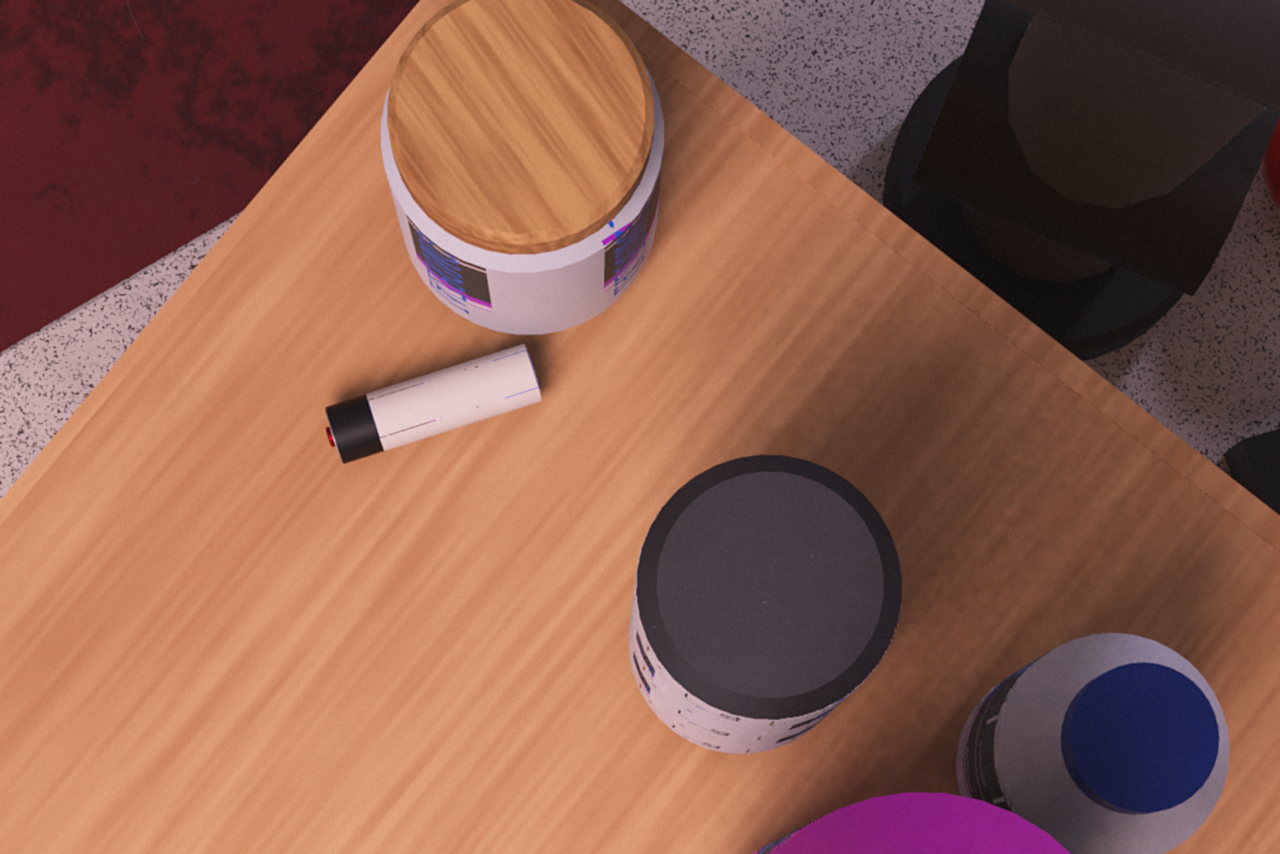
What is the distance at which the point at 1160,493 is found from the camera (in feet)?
2.592

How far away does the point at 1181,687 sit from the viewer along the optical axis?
2.165ft

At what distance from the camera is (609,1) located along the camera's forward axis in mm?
806

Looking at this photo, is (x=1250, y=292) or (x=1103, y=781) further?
(x=1250, y=292)

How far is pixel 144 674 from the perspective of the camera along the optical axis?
30.70 inches

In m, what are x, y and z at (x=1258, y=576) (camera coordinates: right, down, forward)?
(0.148, 0.036, 0.787)

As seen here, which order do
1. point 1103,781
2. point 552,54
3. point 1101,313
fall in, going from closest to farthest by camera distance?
point 1103,781, point 552,54, point 1101,313

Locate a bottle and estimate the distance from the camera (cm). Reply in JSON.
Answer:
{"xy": [1100, 746], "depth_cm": 65.8}

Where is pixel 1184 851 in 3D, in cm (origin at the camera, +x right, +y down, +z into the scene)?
(12.8, 10.0, 77.7)

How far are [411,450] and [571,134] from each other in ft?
0.396

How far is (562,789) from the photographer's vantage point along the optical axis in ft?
2.550

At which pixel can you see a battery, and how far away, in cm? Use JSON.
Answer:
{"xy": [432, 404], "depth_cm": 77.6}

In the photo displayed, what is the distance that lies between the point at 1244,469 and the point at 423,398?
1.735ft

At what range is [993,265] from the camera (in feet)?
4.023

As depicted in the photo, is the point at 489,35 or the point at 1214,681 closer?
the point at 489,35

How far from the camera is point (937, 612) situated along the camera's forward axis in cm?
78.5

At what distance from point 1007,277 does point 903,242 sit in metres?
0.434

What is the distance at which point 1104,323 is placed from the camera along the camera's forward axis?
4.014 feet
